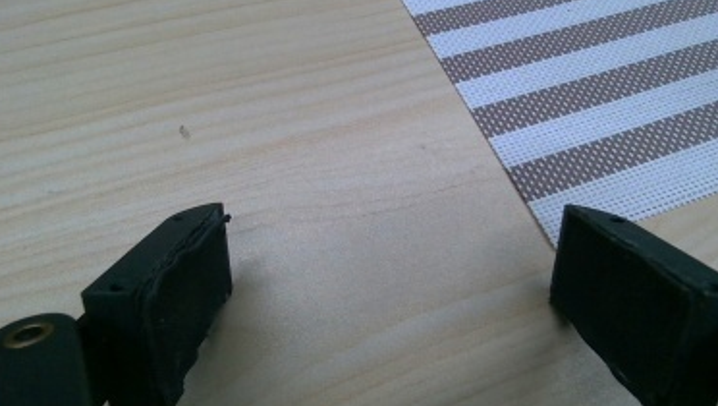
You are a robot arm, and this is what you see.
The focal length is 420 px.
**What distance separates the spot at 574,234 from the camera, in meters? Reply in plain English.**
The depth is 0.083 meters.

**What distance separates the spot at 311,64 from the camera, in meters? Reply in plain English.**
The depth is 0.139 meters.

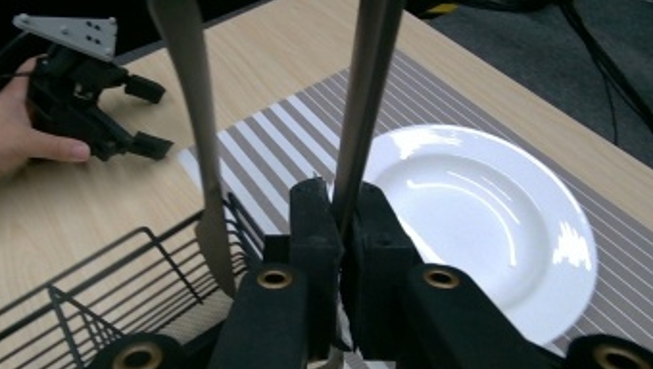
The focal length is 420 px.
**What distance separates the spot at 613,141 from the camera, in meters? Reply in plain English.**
The depth is 1.313 meters.

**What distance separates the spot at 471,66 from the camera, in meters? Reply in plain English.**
The depth is 0.514 meters.

